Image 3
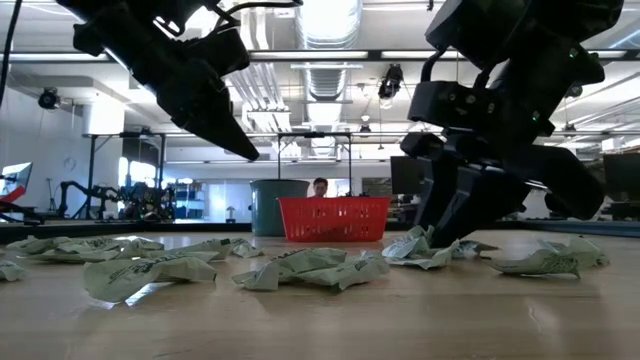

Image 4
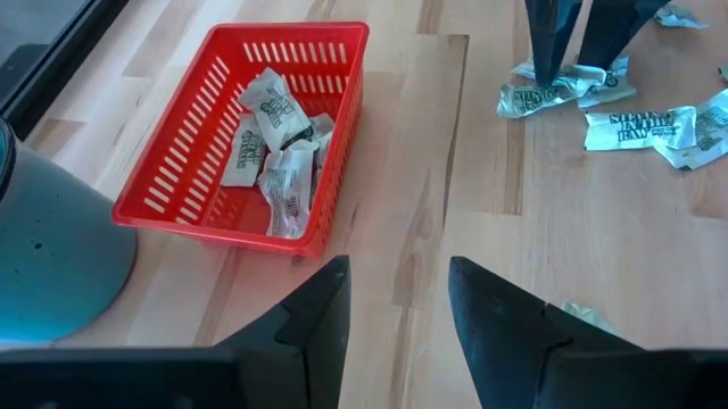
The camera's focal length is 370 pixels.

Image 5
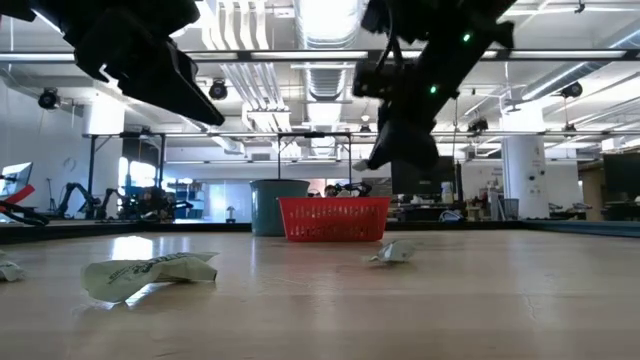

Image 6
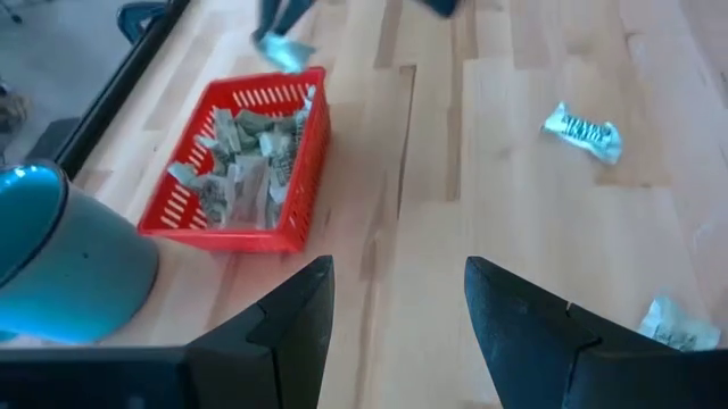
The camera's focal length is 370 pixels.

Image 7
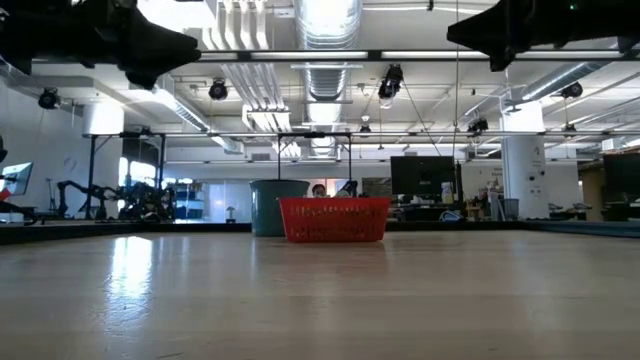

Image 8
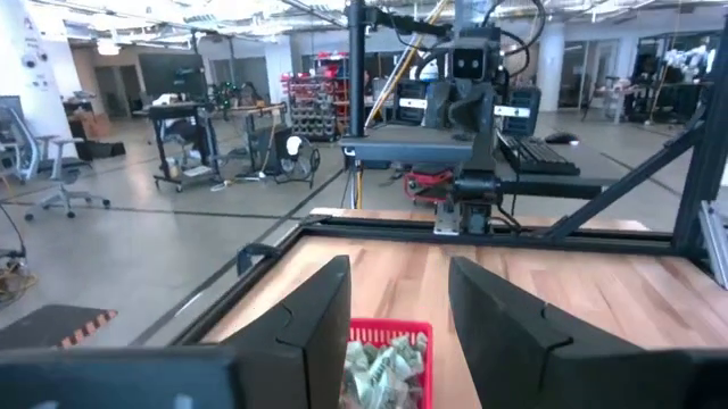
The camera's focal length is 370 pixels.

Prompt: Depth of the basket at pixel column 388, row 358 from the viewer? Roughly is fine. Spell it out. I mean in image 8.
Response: Thirty-six centimetres.

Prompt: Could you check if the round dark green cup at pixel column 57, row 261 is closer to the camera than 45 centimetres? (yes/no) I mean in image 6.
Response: Yes.

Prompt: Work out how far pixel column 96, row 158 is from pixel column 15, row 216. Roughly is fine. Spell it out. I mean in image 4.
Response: Fourteen centimetres.

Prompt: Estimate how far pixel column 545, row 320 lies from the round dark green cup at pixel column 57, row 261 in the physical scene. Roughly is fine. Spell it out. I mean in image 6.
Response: Twenty-seven centimetres.

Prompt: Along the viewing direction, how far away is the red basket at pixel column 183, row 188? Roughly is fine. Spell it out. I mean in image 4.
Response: Twenty-three centimetres.

